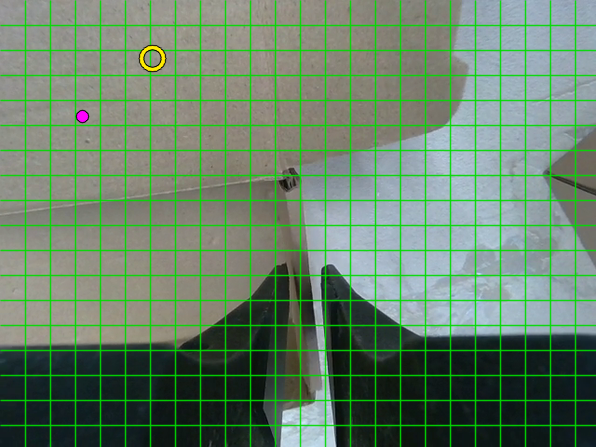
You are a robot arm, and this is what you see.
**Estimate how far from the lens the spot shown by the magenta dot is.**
Around 9.5 centimeters

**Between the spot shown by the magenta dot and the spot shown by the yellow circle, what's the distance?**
Around 2.5 centimeters

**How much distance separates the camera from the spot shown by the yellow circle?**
Around 9.0 centimeters

